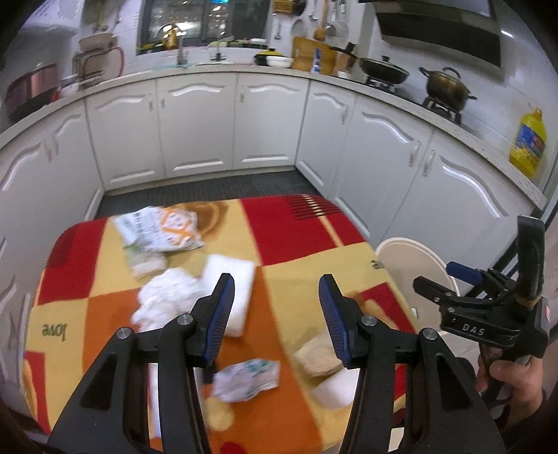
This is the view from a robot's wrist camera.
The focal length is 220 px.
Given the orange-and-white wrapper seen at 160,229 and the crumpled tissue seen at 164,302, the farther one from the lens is the orange-and-white wrapper.
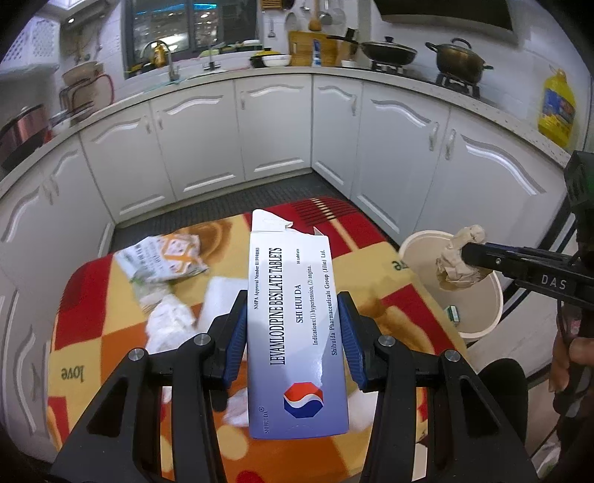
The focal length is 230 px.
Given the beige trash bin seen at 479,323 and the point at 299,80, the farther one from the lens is the point at 299,80.
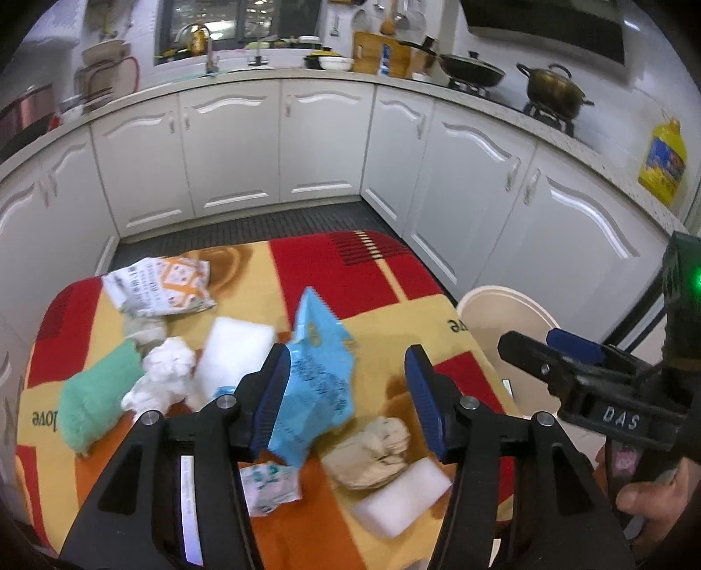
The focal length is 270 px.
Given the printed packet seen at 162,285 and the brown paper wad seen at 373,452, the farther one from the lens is the printed packet.
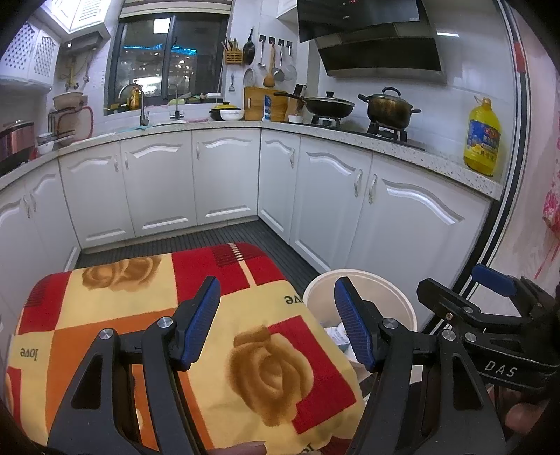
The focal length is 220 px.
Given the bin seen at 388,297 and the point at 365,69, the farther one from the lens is the point at 365,69.
